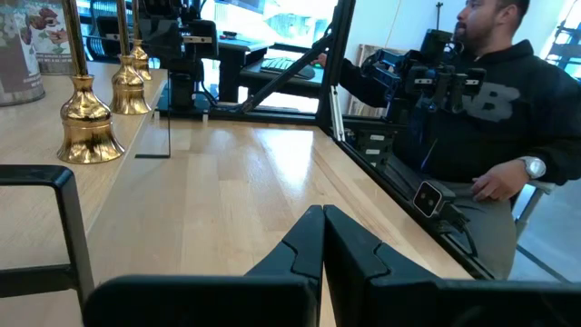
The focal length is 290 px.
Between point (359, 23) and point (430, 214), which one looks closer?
point (430, 214)

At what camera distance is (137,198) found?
15.24 inches

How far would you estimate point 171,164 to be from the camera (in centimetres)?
48.2

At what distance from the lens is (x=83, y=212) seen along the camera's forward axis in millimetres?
129

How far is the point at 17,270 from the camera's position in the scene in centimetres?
10.1

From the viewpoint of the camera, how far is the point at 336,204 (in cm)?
45.4

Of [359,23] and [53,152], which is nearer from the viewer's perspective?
[53,152]

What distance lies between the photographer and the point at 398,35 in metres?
3.31

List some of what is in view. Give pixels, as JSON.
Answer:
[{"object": "table", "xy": [354, 211]}]

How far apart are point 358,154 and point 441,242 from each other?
0.28 meters

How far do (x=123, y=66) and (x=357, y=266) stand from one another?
10.07 inches

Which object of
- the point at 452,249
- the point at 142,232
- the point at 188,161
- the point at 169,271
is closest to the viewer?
the point at 169,271

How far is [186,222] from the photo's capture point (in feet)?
1.19

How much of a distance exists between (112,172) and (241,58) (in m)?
0.99

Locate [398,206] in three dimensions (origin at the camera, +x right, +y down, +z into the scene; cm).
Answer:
(17.2, 6.6, 48.1)

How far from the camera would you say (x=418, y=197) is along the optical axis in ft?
1.52

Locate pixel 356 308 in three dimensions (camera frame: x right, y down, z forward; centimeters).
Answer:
(1.4, 3.2, 6.5)

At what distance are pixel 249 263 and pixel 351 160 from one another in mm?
374
